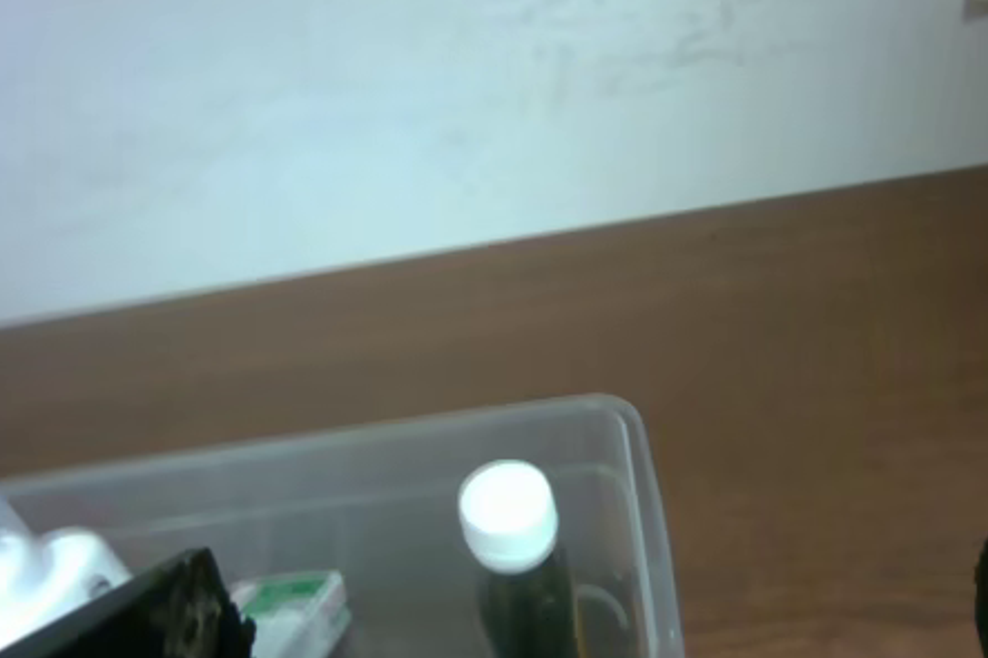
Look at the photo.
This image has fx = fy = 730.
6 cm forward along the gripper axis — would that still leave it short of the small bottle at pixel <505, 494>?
yep
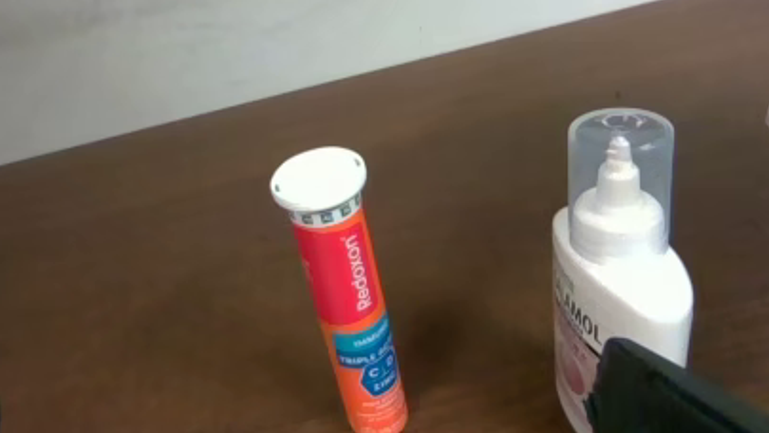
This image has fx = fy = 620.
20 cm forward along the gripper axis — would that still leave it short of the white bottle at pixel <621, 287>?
nope
